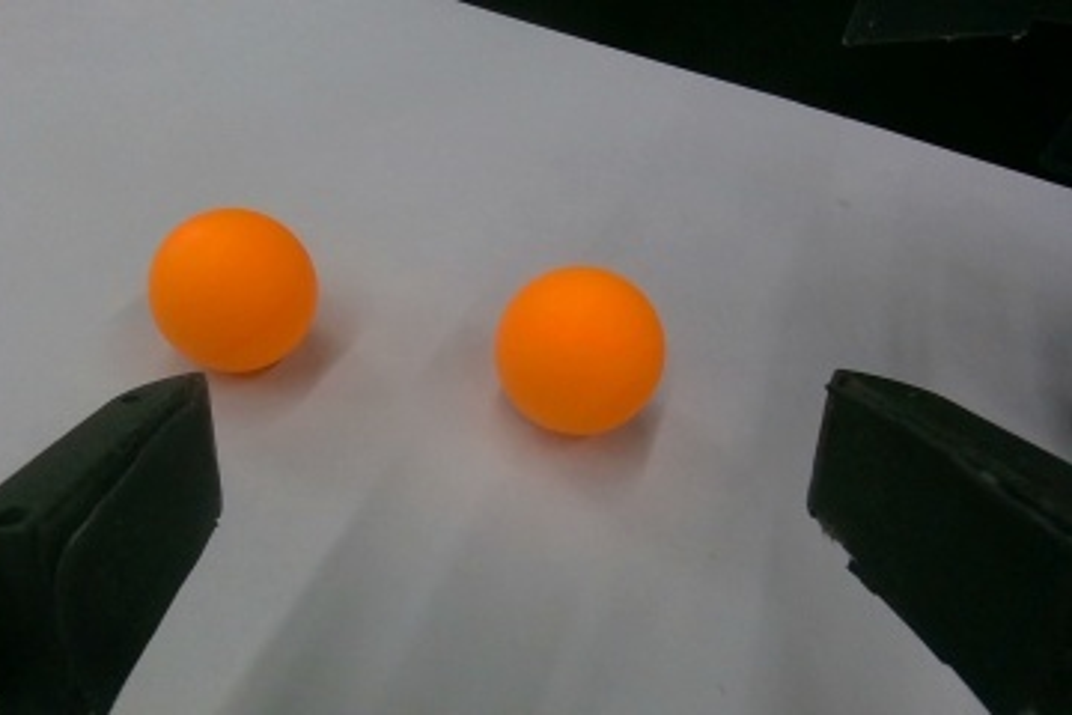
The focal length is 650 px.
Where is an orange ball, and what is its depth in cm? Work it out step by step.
Position in the image: (233, 290)
Endpoints: (174, 230), (290, 346)
Apparent size = sqrt((290 - 174)^2 + (346 - 230)^2) = 164 px
Actual size ≈ 3.7 cm
Distance from the camera = focal length * actual size / apparent size = 650 * 3.7 / 164 = 14.7 cm
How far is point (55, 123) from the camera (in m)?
0.239
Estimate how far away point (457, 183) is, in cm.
24.1
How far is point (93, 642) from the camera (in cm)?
6.1
